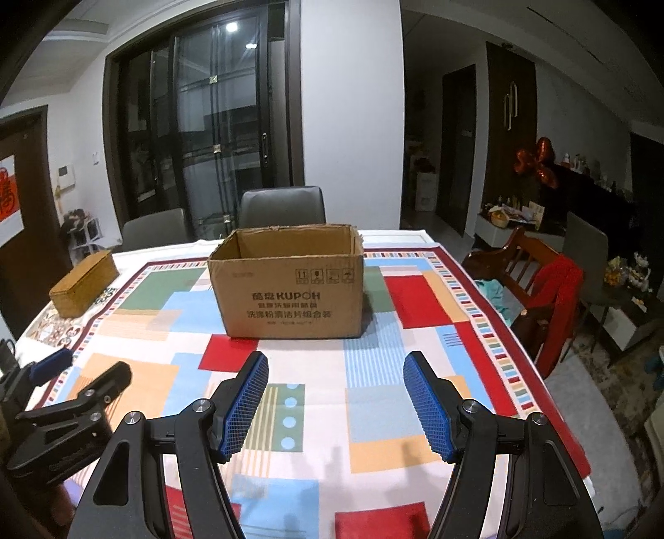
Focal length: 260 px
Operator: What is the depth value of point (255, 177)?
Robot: ~1.521 metres
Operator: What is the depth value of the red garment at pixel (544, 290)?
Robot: ~0.572 metres
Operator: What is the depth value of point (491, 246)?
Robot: ~2.071 metres
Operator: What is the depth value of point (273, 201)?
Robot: ~1.049 metres
